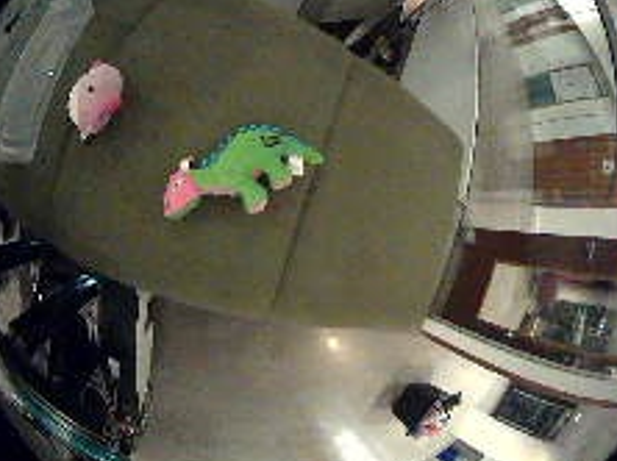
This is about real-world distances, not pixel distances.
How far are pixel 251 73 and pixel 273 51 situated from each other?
0.09m

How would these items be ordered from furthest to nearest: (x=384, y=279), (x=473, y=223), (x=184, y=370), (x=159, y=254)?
(x=473, y=223) → (x=184, y=370) → (x=384, y=279) → (x=159, y=254)

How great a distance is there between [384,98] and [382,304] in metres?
0.60

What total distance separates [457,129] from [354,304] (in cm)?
226.4

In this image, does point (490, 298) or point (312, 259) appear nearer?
point (312, 259)

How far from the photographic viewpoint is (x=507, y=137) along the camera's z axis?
4.213ft

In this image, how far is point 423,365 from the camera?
1.48 m

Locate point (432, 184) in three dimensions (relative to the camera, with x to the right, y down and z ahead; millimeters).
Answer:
(405, -145, 606)

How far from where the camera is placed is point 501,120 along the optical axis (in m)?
1.34

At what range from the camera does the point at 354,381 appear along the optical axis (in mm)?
1196

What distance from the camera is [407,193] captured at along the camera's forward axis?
22.25 inches

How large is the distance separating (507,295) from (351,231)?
1592 millimetres

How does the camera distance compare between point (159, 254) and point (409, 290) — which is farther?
point (409, 290)

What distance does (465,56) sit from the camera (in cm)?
170.5

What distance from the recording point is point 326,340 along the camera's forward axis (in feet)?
3.62

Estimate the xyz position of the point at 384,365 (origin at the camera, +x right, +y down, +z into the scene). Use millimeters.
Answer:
(518, 966, 1284)

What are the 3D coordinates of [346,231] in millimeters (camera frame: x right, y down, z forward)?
(91, 4, 502)

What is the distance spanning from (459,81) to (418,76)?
963 mm

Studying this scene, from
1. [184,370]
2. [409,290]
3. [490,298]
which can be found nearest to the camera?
[409,290]

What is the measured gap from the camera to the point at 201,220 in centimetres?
38.5

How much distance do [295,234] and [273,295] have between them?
146mm

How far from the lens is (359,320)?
21.96 inches

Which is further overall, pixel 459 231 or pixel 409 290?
pixel 459 231
